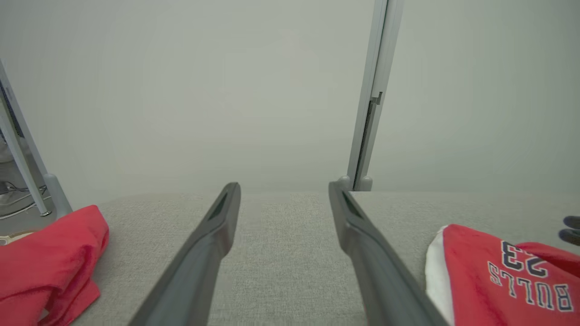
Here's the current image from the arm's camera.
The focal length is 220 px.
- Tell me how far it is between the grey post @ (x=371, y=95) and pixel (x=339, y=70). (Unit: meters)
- About 0.122 meters apart.
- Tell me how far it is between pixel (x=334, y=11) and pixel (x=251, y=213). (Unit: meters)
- About 0.528 meters apart.
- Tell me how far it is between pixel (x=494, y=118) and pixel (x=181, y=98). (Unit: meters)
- About 0.932 meters apart.
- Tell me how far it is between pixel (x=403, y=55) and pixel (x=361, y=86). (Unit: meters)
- About 0.129 meters apart.
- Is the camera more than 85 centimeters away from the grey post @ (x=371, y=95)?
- no
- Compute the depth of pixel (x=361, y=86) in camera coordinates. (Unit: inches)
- 24.2 inches.
